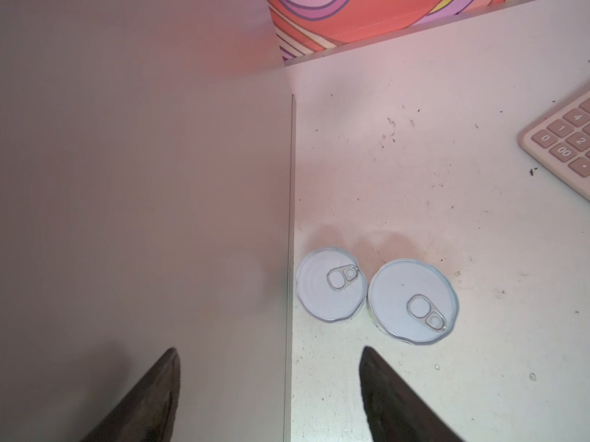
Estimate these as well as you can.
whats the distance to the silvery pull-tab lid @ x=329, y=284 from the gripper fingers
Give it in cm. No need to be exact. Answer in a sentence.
The distance separating the silvery pull-tab lid @ x=329, y=284 from the fingertips is 18cm.
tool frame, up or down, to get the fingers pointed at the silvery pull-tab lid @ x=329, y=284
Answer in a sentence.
For pointing at the silvery pull-tab lid @ x=329, y=284, the required vertical shift in gripper coordinates is down.
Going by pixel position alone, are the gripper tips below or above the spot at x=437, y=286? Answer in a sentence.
In the image, the gripper tips are below the spot at x=437, y=286.
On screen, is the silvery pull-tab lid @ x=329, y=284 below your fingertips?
No.
